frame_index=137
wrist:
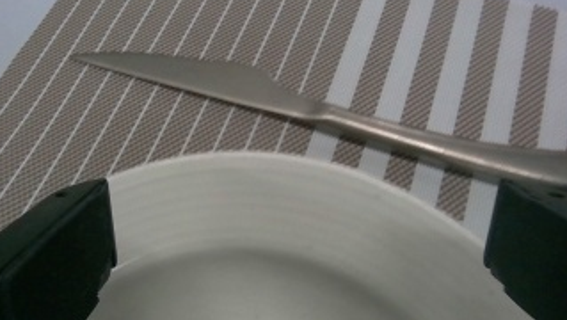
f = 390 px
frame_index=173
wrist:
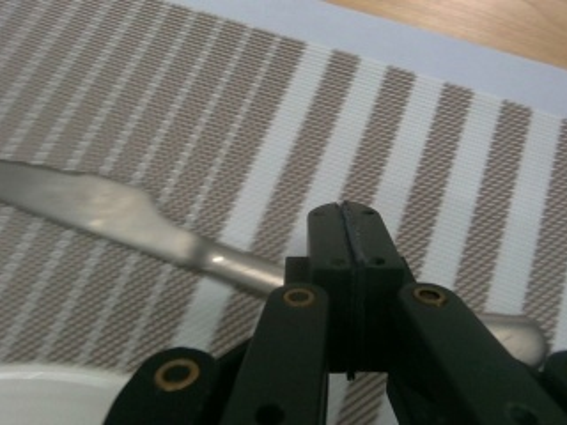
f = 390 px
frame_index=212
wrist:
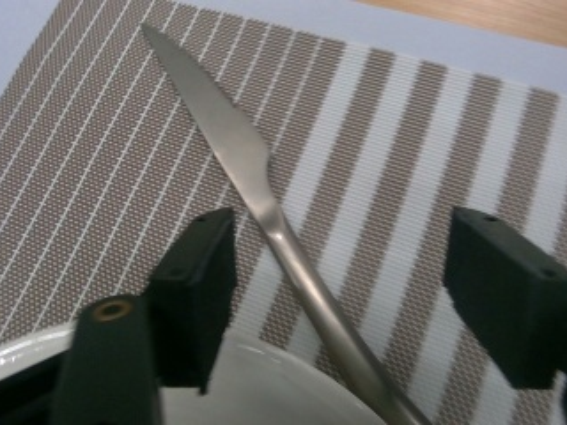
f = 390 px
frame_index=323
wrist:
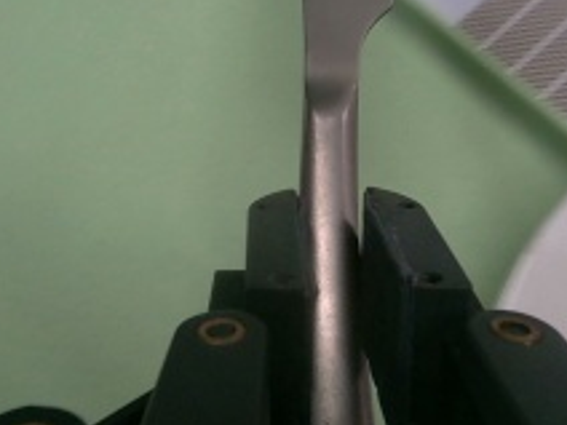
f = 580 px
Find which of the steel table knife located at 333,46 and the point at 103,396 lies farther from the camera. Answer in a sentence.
That's the point at 103,396.
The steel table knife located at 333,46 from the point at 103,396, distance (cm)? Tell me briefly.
~12.0 centimetres
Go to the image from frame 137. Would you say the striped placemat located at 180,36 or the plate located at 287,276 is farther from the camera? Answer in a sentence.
My answer is the striped placemat.
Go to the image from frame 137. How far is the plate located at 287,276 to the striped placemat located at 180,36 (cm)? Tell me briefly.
Close to 12.8 centimetres.
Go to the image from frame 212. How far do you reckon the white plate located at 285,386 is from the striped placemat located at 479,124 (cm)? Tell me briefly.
Best guess: 12.2 centimetres.
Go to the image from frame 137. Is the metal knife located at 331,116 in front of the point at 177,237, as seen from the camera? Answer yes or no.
no
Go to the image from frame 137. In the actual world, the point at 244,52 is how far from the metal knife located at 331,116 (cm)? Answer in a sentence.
I'd say 5.4 centimetres.
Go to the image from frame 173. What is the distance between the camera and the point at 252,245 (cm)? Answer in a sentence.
The point at 252,245 sits about 13.1 centimetres away.
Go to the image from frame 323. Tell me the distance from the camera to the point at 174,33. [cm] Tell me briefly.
About 20.6 centimetres from the camera.
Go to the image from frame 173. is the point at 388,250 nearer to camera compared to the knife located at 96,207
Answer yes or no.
yes
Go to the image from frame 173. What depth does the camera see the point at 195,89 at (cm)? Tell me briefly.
Around 15.2 centimetres.
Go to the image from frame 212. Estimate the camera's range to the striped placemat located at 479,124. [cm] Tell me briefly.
Somewhere near 15.0 centimetres.
